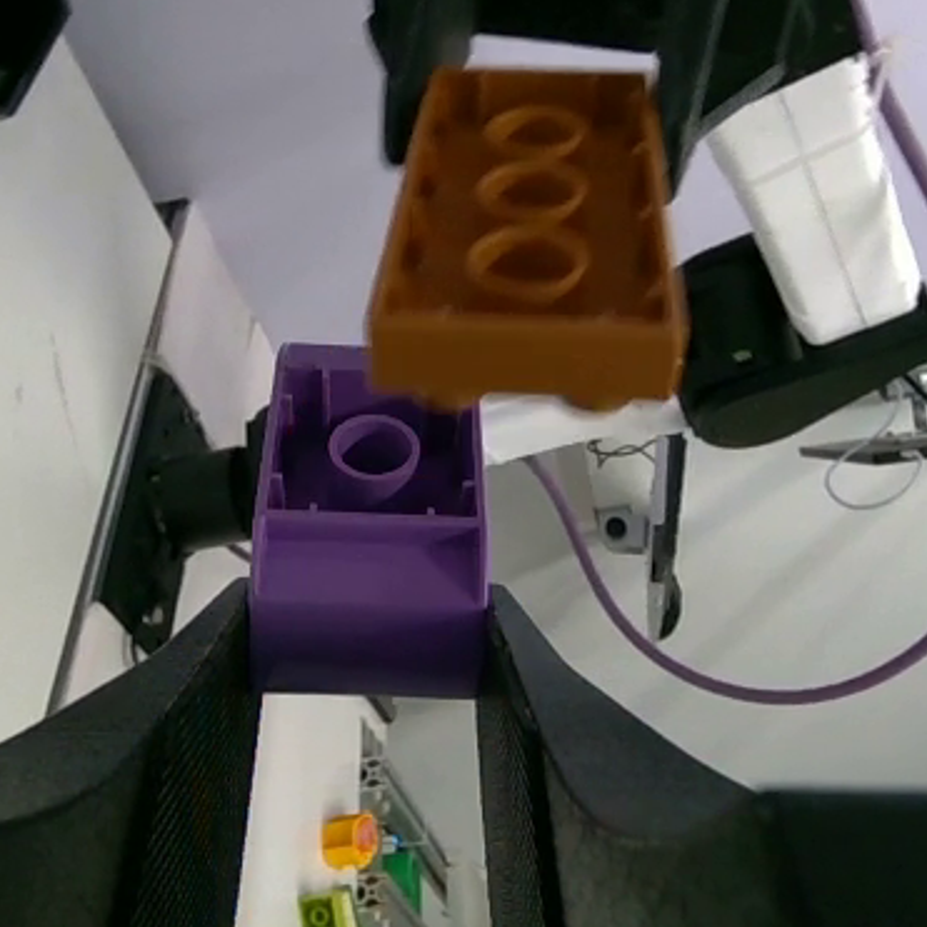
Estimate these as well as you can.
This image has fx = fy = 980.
**Question:** If this image were a map with north pointing up, which of the purple brick at 371,573 or the orange brick at 525,273 would lie further north?
**Answer:** the orange brick

**Question:** To approach the purple brick at 371,573 from the side facing the orange brick at 525,273, do I come in from the left or right, in the camera view?
**Answer:** right

**Question:** If the purple brick at 371,573 slides left in the image, does the sideways gap between it and the orange brick at 525,273 get smaller?
**Answer:** no

